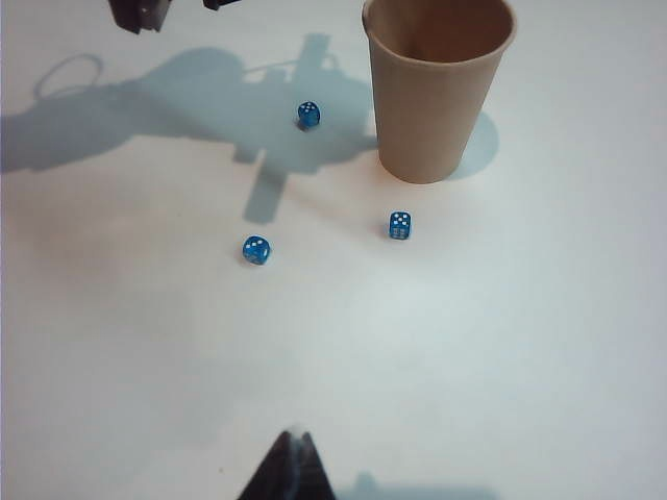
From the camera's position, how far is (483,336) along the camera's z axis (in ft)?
0.782

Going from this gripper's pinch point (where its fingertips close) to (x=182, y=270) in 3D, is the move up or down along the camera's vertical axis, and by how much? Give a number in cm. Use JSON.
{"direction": "up", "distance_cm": 2.5}

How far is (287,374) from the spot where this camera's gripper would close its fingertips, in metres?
0.141

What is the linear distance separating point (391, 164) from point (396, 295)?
8.3 centimetres

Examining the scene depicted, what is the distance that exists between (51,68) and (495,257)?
0.369 meters

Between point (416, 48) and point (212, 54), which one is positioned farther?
point (212, 54)

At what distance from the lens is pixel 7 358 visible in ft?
0.806

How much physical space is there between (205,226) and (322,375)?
0.385 feet

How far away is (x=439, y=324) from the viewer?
0.797 ft

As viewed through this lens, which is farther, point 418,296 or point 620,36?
point 620,36

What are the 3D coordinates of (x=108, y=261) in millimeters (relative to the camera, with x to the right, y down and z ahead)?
(-133, 8, 275)

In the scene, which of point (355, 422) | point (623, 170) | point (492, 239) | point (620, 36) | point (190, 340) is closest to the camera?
point (355, 422)

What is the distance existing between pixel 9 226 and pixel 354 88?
24.4cm

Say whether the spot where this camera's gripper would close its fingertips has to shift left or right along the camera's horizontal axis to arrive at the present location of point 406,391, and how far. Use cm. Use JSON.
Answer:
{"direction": "right", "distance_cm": 4.1}

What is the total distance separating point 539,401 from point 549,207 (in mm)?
116

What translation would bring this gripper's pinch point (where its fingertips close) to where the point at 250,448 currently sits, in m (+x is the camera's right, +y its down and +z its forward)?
(-0.031, 0.053, 0.120)

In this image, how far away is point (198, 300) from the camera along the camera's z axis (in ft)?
0.847

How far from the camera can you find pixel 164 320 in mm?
253

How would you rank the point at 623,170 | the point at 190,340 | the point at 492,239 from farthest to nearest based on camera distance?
the point at 623,170 → the point at 492,239 → the point at 190,340

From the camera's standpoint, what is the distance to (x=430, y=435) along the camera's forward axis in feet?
0.703

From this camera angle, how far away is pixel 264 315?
0.251 m

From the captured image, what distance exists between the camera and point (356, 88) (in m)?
0.346

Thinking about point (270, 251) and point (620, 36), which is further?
point (620, 36)

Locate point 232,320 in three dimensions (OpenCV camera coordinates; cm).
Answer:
(-5.6, 3.8, 25.1)

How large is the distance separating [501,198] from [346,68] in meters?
0.159

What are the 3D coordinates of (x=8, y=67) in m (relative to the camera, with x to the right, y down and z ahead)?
(-0.269, -0.147, 0.384)

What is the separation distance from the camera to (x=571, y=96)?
32.9cm
